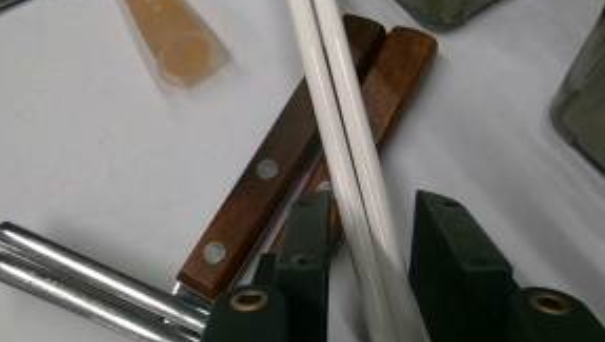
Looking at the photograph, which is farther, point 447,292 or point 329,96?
point 329,96

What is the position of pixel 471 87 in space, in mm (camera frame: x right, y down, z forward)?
(53, -26, 142)

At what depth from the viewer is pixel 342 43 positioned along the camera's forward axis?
4.88 inches

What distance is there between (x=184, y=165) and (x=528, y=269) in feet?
0.335

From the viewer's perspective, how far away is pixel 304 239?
7.6 cm

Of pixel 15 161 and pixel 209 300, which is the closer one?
pixel 209 300

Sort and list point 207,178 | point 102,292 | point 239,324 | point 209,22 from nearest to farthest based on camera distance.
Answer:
point 239,324
point 102,292
point 207,178
point 209,22

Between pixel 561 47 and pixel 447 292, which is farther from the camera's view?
pixel 561 47

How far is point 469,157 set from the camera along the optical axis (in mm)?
131

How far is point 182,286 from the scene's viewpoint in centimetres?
11.9

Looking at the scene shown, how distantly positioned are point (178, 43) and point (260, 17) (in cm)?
3.4

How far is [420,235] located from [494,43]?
0.091 metres

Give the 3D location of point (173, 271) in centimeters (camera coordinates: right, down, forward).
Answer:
(-3.5, 2.8, 12.7)

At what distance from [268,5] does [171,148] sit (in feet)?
0.212

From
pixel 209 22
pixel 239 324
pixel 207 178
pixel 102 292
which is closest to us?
pixel 239 324

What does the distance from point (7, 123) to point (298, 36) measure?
0.106m

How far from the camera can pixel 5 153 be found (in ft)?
0.510

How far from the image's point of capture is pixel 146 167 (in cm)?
14.5

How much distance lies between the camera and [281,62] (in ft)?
0.513

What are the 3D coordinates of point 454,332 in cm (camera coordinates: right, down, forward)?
(2.3, 2.5, 6.8)

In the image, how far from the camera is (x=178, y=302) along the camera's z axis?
112 mm

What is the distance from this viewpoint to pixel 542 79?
140 millimetres

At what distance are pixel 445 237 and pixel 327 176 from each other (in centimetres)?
4.1
